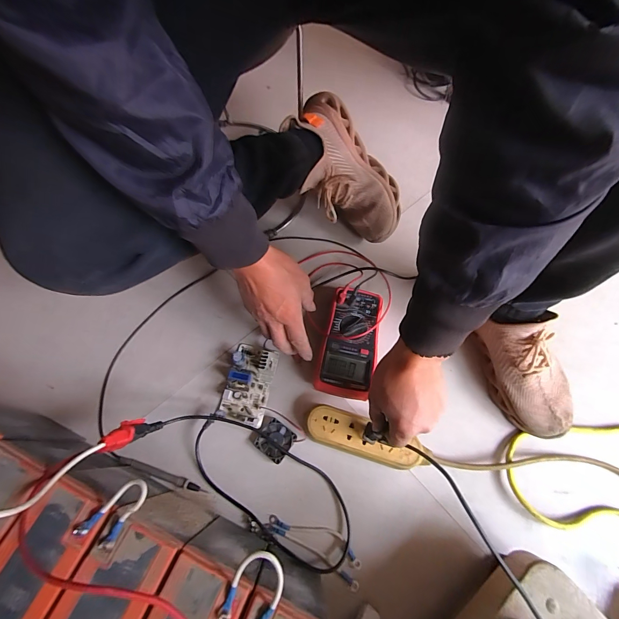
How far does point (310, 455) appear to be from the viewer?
19.03 inches

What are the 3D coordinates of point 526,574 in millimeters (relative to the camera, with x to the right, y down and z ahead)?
(246, 300, 368)

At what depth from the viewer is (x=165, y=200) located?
273 mm

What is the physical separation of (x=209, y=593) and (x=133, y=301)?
437 mm

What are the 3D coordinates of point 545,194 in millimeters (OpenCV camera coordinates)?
(154, -75, 212)

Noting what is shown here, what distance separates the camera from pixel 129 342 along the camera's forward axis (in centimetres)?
55.0

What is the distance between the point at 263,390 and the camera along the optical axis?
1.709ft

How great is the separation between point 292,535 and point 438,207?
0.451 meters

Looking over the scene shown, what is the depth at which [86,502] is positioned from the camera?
31.5 centimetres

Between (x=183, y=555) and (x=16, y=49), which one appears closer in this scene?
(x=16, y=49)

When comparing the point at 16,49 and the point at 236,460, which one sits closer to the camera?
the point at 16,49

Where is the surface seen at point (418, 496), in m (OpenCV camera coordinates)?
(0.159, 0.273, 0.474)

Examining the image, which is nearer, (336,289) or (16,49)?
(16,49)

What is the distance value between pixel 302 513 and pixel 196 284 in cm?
41.3

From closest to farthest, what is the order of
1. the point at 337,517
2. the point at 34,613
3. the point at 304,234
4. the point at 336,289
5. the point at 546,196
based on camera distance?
the point at 546,196
the point at 34,613
the point at 337,517
the point at 336,289
the point at 304,234

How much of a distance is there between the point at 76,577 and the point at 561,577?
1.638ft

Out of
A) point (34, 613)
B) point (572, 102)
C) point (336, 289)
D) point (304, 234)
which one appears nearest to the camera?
point (572, 102)

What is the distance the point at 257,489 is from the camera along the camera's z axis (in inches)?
18.64

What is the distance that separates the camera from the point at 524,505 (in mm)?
466

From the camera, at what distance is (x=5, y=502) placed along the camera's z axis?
31.1 cm

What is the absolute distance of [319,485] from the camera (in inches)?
18.57

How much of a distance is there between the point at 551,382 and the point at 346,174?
458mm

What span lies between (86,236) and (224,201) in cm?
13.0
